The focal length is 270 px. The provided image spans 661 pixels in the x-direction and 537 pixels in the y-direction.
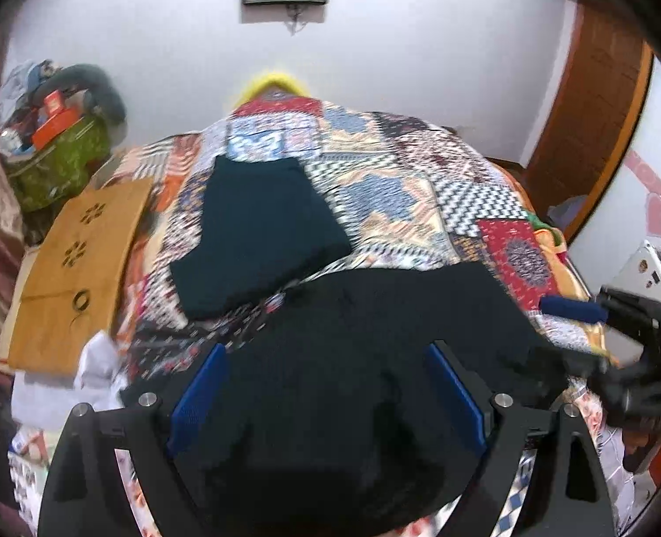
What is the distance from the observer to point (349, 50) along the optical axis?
3.566 ft

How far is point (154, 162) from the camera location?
0.683 m

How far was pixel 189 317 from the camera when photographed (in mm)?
325

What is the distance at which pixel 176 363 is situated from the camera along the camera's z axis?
0.268 metres

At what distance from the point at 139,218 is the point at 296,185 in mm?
356

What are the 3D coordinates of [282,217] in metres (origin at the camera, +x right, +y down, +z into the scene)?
(-0.076, -0.081, 0.418)

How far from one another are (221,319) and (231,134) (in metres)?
0.467

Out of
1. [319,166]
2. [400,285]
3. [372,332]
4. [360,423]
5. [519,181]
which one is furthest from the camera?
[519,181]

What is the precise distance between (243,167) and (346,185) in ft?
0.692

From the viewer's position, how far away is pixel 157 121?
110.8cm

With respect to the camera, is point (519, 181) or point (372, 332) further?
point (519, 181)

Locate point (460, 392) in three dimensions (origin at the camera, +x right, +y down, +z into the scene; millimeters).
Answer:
(46, 43, 80)

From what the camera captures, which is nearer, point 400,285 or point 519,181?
point 400,285

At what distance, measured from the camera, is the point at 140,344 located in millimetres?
276

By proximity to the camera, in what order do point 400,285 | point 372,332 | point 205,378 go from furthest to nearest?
point 400,285
point 372,332
point 205,378

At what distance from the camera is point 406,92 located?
4.402ft

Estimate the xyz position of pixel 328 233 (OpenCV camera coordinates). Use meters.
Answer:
(-0.002, -0.046, 0.357)

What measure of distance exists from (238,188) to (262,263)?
0.641 ft

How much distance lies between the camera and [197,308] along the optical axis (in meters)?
0.325

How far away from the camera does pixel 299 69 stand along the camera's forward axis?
1129mm

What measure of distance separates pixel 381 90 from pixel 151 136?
1.358 metres

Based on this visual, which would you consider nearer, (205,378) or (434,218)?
(205,378)

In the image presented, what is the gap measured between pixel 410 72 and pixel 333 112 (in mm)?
1031
